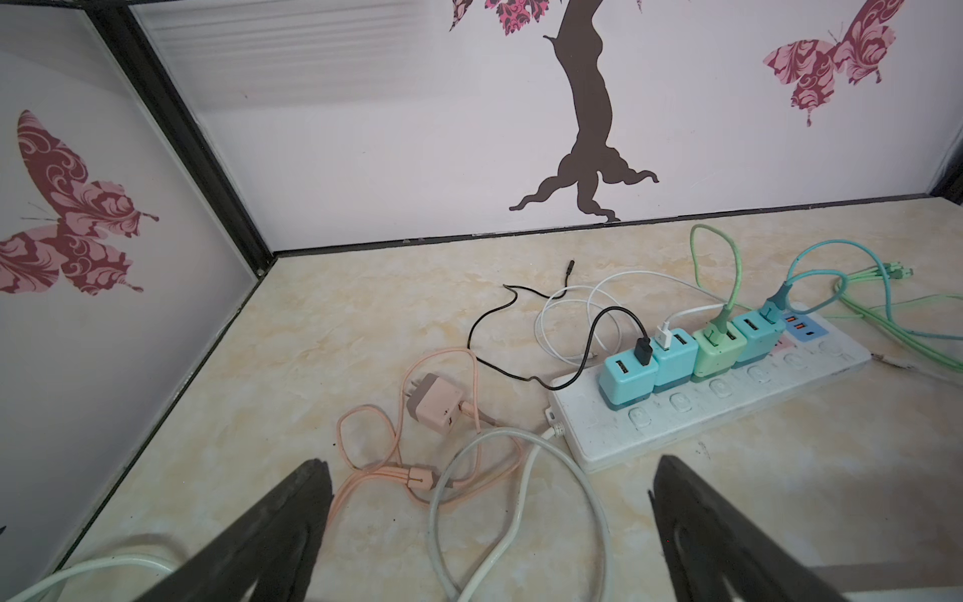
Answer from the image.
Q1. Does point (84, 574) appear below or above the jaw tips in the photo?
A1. Point (84, 574) appears below the jaw tips in the photo.

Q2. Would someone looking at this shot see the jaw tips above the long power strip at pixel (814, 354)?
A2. Nope.

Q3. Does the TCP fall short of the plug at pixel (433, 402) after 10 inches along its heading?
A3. nope

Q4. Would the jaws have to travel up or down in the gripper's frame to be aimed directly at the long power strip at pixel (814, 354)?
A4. The gripper should go down.

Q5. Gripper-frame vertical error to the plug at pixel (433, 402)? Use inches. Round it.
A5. Go 6 inches down.

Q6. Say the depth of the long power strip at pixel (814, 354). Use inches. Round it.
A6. I'd say 13 inches.

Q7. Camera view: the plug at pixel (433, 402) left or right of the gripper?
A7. Pretty sure it's left.

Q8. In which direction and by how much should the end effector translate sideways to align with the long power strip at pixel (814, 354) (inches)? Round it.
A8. 13 inches to the right, approximately.

